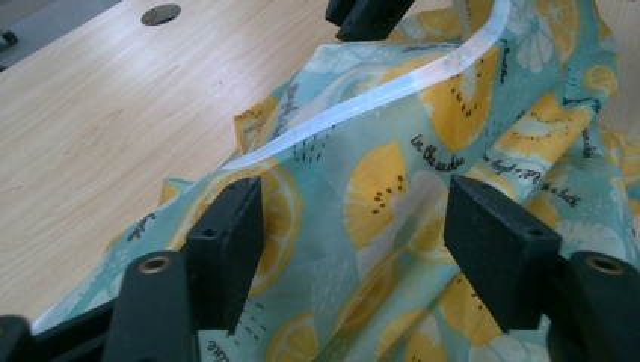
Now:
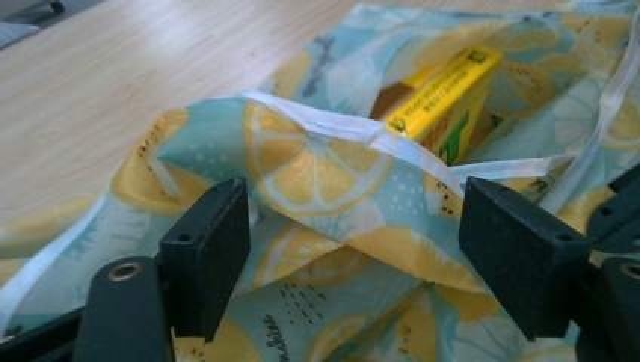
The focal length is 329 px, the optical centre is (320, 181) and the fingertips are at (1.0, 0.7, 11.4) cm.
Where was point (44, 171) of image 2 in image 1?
[13, 230]
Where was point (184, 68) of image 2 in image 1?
[152, 103]
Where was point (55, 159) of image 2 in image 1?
[23, 215]
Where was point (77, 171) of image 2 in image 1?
[49, 226]
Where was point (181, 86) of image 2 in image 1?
[151, 123]
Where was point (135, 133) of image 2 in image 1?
[106, 179]
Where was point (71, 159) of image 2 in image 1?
[41, 213]
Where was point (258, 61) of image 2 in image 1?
[227, 89]
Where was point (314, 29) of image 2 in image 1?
[280, 50]
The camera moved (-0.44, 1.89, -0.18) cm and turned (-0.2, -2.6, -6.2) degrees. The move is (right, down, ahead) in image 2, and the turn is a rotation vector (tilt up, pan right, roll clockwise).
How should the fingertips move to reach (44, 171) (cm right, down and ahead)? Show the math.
Same point in image 1: (13, 230)
Lens distortion: small
With the camera's turn undone = (13, 230) rotated by (0.2, 2.6, 6.2) degrees = (37, 196)
Shift in y = 196 - 171 = 25 px
Pixels from centre = 196 - 181 = 15 px
Depth = (focal length · move down - pixels from centre · move ahead) / shift = (329 · 1.89 - 15 · (-0.18)) / 25 = (621.81 - (-2.7)) / 25 = 624.51 / 25 = 25.0 cm
Right of the camera ≈ -21.2 cm
Down from the camera ≈ -0.8 cm
Offset = (right, down, depth) - fingertips = (-21.2, -0.8, 25.0) - (1.0, 0.7, 11.4) = (-22.2, -1.5, 13.6) cm
If I closed now, would that point be between the fingertips? no
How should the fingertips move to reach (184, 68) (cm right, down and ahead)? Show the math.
Same point in image 1: (152, 103)
Lens distortion: small
With the camera's turn undone = (152, 103) rotated by (0.2, 2.6, 6.2) degrees = (179, 87)
Shift in y = 87 - 68 = 19 px
Pixels from centre = 87 - 181 = -94 px
Depth = (focal length · move down - pixels from centre · move ahead) / shift = (329 · 1.89 - (-94) · (-0.18)) / 19 = (621.81 - 16.92) / 19 = 604.89 / 19 = 31.8 cm
Right of the camera = (x - centre x) · depth / focal length = (184 - 320) · 31.8 / 329 = -13.1 cm
Down from the camera = (y - centre y) · depth / focal length = (68 - 181) · 31.8 / 329 = -10.9 cm
Offset = (right, down, depth) - fingertips = (-13.1, -10.9, 31.8) - (1.0, 0.7, 11.4) = (-14.1, -11.6, 20.4) cm
If I closed now, would that point be between the fingertips? no
